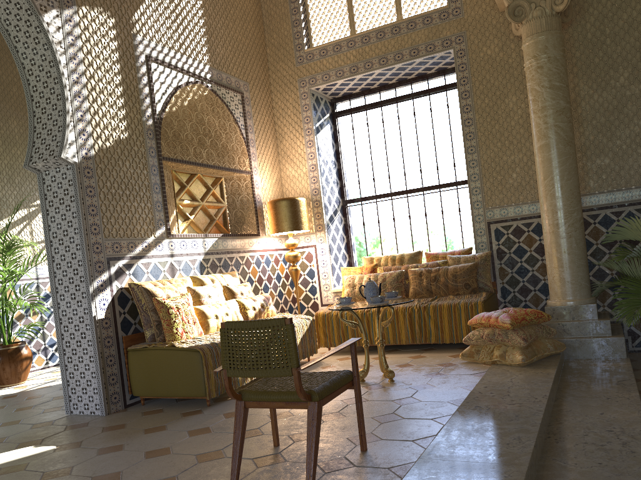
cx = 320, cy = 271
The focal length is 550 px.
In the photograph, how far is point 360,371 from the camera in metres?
7.03

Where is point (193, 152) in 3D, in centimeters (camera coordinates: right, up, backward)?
(-202, 188, -877)

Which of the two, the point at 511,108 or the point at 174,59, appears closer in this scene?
the point at 174,59

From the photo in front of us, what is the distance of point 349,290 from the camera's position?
9816 millimetres

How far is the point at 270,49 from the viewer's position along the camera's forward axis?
1112cm

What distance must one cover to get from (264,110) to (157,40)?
2918mm

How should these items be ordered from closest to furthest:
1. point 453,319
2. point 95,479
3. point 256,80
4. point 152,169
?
point 95,479 < point 152,169 < point 453,319 < point 256,80

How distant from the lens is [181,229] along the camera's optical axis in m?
8.75

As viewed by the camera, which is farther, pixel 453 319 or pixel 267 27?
pixel 267 27

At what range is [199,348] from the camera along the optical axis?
6.54 metres

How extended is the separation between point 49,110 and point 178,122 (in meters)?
2.06

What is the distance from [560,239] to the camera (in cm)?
811

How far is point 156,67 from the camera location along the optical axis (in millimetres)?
8212

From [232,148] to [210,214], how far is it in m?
1.28

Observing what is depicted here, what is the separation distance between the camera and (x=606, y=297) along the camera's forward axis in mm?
8723

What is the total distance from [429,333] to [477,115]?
12.6 ft

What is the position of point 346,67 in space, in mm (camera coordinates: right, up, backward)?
(488, 3834, -10415)

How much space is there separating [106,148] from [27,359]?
492 centimetres

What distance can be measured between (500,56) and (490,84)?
458mm

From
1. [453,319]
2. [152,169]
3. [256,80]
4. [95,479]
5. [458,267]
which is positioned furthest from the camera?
[256,80]

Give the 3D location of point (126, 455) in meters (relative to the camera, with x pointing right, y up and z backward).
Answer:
(-1.78, -1.70, -5.09)

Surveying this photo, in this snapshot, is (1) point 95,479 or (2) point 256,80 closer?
(1) point 95,479

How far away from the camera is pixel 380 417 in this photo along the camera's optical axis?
540cm
